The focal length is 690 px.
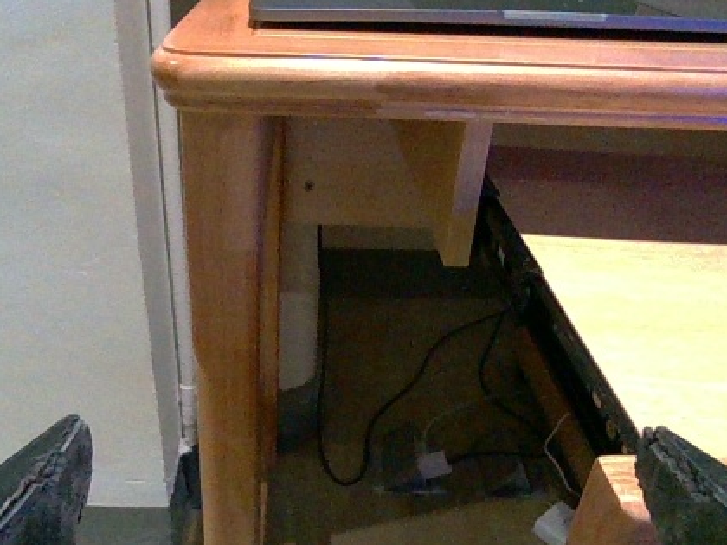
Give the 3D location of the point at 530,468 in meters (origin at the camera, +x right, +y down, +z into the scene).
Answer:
(0.265, 0.312, 1.114)

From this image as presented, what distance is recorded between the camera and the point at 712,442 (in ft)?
0.709

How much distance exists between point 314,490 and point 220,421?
2.201ft

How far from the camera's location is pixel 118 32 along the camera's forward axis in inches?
22.79

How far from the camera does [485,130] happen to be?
1.083ft

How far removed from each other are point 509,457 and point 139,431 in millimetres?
619

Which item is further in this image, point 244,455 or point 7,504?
point 244,455

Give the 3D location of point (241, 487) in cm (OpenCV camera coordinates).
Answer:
(-7.9, 13.9, 43.6)

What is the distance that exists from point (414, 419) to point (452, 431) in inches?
2.66

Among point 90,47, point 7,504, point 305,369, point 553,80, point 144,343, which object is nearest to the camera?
point 7,504

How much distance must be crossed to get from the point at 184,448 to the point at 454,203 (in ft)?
2.102

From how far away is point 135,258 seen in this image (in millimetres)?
680

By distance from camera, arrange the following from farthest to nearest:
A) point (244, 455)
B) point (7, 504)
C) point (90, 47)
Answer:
point (90, 47)
point (244, 455)
point (7, 504)

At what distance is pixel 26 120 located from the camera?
600mm

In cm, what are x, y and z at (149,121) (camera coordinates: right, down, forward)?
(-20.3, -14.3, 64.6)

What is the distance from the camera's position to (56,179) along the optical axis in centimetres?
63.0

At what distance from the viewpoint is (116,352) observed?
0.731 m

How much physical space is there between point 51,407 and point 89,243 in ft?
0.733

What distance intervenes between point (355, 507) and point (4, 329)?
1.846 ft

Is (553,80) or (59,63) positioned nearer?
(553,80)

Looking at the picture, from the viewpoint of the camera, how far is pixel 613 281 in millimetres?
301

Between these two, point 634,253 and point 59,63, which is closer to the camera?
point 634,253

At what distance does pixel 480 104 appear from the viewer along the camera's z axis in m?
0.303
